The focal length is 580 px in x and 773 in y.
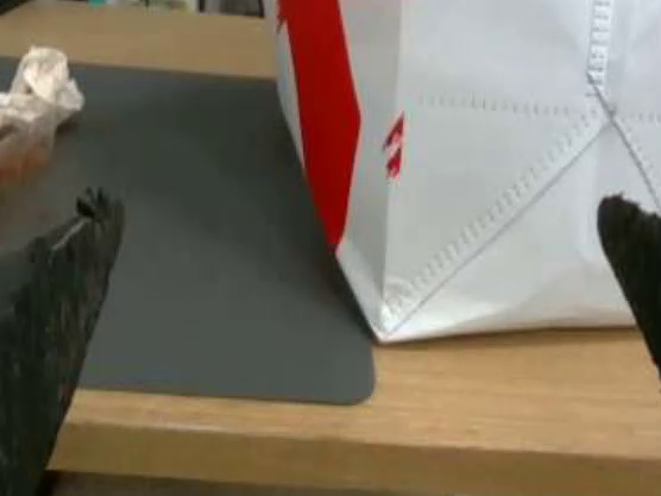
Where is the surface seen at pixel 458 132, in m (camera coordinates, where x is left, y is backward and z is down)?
(-0.059, -0.269, -0.040)

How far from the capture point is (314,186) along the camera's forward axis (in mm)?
323

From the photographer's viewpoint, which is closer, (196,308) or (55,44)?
(196,308)

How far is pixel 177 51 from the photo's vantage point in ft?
2.084

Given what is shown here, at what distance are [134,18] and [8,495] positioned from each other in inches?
28.73

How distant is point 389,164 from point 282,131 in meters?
0.231

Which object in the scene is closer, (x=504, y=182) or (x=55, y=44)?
(x=504, y=182)

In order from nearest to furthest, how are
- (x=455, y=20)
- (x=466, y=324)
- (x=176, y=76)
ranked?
1. (x=455, y=20)
2. (x=466, y=324)
3. (x=176, y=76)

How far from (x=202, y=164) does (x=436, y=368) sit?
0.221 metres

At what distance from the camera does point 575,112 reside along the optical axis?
0.271 m

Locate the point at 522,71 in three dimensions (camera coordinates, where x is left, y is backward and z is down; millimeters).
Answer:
(-87, -263, -60)

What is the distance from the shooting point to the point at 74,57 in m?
0.593

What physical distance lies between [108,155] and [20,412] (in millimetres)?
364

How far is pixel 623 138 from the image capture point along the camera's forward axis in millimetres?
278

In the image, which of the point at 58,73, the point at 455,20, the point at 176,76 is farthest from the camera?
the point at 176,76

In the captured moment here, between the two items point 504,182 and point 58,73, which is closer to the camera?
point 504,182

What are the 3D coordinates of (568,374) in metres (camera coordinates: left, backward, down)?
(-0.121, -0.300, 0.048)

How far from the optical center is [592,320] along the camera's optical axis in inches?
12.36

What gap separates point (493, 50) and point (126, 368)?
0.199 m

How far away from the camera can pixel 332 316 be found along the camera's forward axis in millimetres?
309

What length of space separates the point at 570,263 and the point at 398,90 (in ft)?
0.371

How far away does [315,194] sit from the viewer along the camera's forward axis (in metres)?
0.326

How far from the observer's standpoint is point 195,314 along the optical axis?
0.299 m
